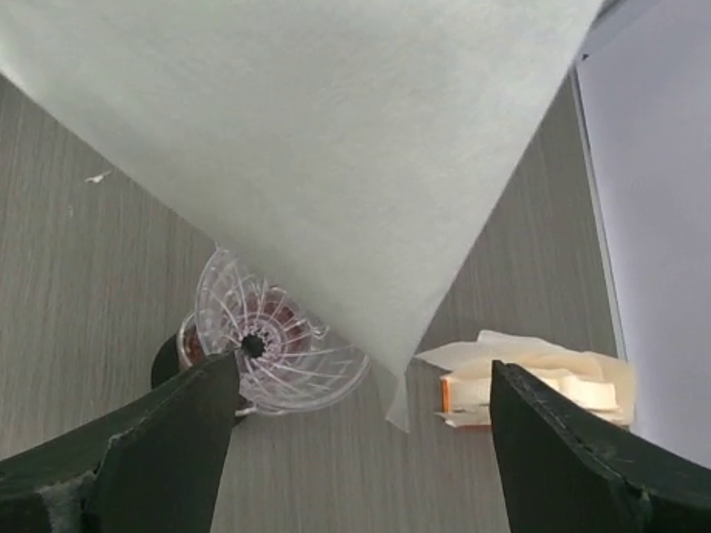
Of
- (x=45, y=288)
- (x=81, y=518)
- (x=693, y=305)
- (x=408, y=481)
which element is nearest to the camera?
(x=81, y=518)

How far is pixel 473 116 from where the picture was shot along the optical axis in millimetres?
118

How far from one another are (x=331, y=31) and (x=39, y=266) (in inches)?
17.36

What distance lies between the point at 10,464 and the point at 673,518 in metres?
0.082

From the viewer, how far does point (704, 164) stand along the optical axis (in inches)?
27.59

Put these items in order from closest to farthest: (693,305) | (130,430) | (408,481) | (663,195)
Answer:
(130,430) < (408,481) < (693,305) < (663,195)

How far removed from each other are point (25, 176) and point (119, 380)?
0.604 feet

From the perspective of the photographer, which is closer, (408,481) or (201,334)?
(201,334)

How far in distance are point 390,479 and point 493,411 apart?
17.21 inches

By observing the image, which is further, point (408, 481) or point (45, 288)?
point (408, 481)

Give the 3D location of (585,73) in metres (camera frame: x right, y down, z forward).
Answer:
(0.338, -0.284, 0.894)

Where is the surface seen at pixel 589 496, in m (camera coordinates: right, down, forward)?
(0.032, 0.031, 0.080)

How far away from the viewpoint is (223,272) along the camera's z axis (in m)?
0.338

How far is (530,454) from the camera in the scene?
10.9 centimetres

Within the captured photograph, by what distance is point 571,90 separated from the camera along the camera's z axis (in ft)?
2.855

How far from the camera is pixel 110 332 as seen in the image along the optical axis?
48.6 cm

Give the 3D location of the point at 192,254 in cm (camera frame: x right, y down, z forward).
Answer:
(-14.3, -1.0, 53.9)

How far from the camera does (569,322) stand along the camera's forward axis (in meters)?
0.714

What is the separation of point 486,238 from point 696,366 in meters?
0.280

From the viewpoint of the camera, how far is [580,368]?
54.9 centimetres

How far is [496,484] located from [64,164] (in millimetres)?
499

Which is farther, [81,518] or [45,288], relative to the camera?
[45,288]

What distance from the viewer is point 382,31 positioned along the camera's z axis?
115 mm
